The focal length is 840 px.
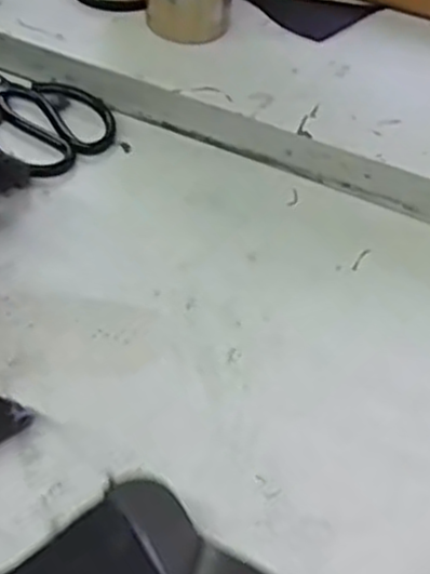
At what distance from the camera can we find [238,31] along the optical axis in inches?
28.74

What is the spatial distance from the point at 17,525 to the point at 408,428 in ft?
0.768

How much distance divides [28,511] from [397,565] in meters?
0.202

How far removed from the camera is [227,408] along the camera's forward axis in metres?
0.520

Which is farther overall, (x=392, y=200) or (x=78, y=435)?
(x=392, y=200)

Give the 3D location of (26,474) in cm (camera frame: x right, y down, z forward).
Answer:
(-10.6, 10.4, 48.6)

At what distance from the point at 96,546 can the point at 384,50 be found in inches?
18.84

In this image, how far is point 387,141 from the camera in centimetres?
63.9

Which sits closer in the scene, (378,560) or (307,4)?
(378,560)

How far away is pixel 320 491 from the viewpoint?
1.614ft

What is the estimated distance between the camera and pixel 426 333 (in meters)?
0.568

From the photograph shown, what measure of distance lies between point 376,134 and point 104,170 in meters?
0.213

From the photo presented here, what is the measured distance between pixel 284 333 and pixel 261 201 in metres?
0.120

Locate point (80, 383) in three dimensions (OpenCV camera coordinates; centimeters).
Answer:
(-8.3, 5.9, 53.2)

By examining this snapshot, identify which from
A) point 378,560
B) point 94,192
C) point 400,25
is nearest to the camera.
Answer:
point 378,560

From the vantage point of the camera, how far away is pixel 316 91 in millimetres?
672

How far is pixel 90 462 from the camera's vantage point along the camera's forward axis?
1.611 feet

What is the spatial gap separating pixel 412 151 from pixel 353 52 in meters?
0.135

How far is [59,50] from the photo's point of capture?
0.713 metres

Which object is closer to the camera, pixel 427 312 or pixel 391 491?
pixel 391 491

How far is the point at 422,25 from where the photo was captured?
74.0 cm

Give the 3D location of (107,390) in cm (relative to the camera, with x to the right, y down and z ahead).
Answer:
(-6.6, 6.3, 52.8)

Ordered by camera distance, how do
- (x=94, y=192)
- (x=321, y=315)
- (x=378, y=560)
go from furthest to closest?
(x=94, y=192)
(x=321, y=315)
(x=378, y=560)
